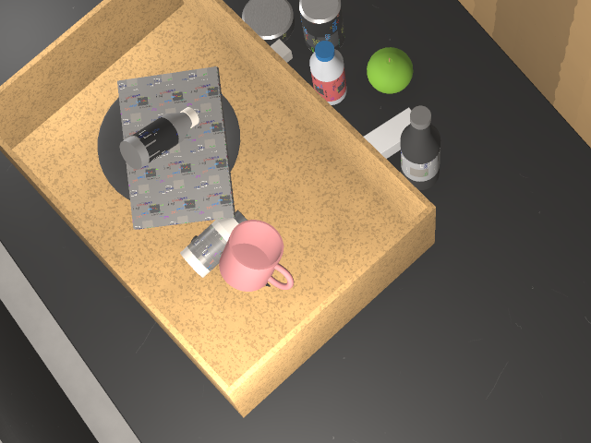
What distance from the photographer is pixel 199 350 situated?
208.3 centimetres

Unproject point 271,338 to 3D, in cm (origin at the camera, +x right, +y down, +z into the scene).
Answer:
(-3.6, 17.9, 207.9)

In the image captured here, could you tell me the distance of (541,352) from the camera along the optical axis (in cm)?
204.0

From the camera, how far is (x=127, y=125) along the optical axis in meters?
2.105

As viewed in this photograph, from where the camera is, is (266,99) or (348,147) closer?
(348,147)

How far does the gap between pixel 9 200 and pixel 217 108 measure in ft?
1.266

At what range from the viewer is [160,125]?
2021mm

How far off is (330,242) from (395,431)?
31.3cm

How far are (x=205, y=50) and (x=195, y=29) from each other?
0.143 feet

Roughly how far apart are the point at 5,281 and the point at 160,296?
104.2 cm

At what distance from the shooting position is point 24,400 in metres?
2.262

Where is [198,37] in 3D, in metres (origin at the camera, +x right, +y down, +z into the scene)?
(-0.162, -0.306, 2.254)

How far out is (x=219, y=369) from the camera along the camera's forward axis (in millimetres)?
2071

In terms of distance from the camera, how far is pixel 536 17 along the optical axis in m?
2.151

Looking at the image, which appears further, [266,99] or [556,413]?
[266,99]

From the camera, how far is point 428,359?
6.729 ft
